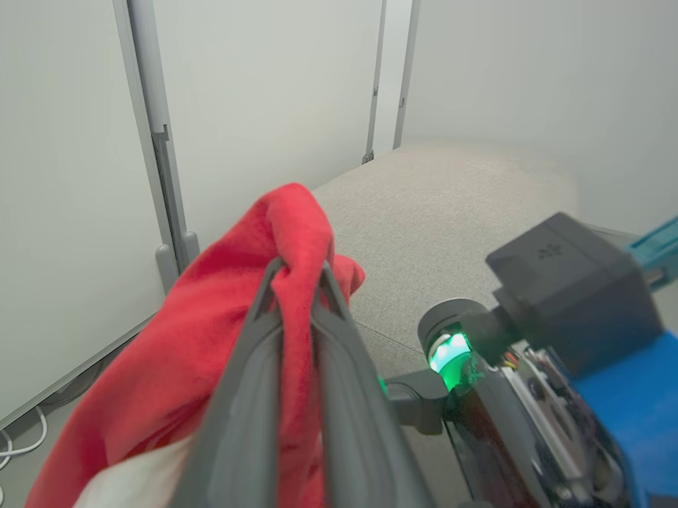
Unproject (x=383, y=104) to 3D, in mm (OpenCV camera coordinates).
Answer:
(177, -592, 1366)

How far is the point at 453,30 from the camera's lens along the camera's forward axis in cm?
116.0

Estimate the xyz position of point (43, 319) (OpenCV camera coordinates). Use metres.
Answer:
(-0.524, 0.118, 0.562)

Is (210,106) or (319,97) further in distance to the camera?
(319,97)

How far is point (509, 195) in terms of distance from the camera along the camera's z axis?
76.2cm

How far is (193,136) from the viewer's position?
732 millimetres

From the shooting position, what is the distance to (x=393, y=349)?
1.392ft

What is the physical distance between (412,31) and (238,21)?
73.3cm

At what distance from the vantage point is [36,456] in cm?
56.6

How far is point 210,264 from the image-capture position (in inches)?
4.61

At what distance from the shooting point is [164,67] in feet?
2.047

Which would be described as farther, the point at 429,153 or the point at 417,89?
the point at 417,89

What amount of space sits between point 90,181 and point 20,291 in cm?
21.5

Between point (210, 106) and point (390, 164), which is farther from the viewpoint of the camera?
point (390, 164)

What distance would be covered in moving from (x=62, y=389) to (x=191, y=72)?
2.355ft

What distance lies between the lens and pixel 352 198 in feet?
2.332

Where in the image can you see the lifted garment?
(186, 352)

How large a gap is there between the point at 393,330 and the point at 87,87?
0.610m
